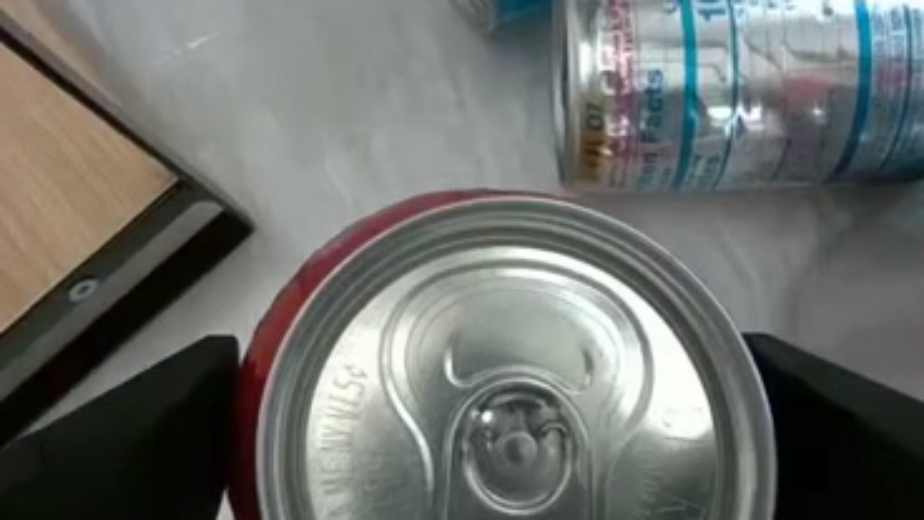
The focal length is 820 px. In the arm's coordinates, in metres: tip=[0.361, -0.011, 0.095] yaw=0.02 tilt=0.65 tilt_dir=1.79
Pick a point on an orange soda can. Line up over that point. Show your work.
Orange soda can: pixel (505, 433)
Where the gripper would land: (474, 369)
Offset right in the image ≈ 0.005 m
Offset up in the image ≈ -0.009 m
Image right, in the arm's axes = (cos(yaw), sin(yaw)) = (cos(0.02), sin(0.02)) = (1.000, 0.020)
Image up, in the arm's axes = (-sin(yaw), cos(yaw)) = (-0.020, 1.000)
Move = offset right × image right + offset up × image up = 0.005 × (1.000, 0.020) + (-0.009) × (-0.020, 1.000) = (0.005, -0.009) m
New position = tip + move = (0.361, -0.011) + (0.005, -0.009) = (0.366, -0.020) m
Distance to move = √(0.005² + (-0.009)²) = 0.010 m
Lined up before moving (within 0.02 m)? 0.010 < 0.02, so yes
